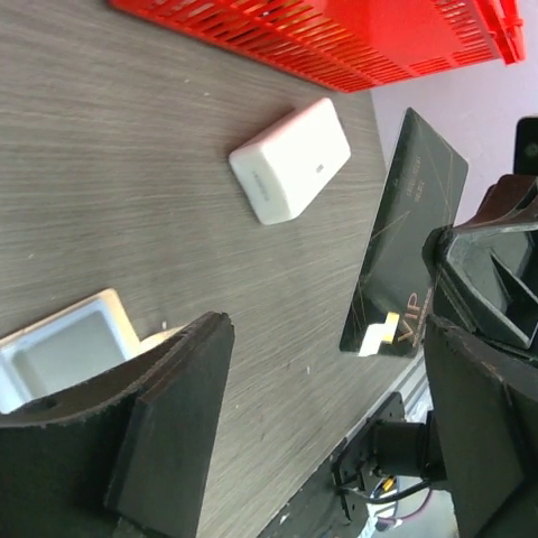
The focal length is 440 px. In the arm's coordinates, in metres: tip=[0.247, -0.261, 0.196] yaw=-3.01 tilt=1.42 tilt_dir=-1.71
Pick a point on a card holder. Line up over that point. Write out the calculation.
Card holder: at (44, 359)
Where the gripper would land: (36, 369)
Error right in the picture ≈ 0.003 m
Error up in the picture ≈ 0.006 m
Picture right, in the arm's axes = (cos(yaw), sin(yaw)) = (cos(-3.01), sin(-3.01)) = (-0.991, -0.131)
Picture up, in the arm's axes = (-sin(yaw), cos(yaw)) = (0.131, -0.991)
Move = error right × picture right + error up × picture up = 0.003 × (-0.991, -0.131) + 0.006 × (0.131, -0.991) = (-0.002, -0.006) m
Target = tip + move = (0.247, -0.261) + (-0.002, -0.006) = (0.245, -0.267) m
Distance to move = √((-0.002)² + (-0.006)²) = 0.006 m
Lined up before moving (within 0.02 m)? 0.006 < 0.02, so yes
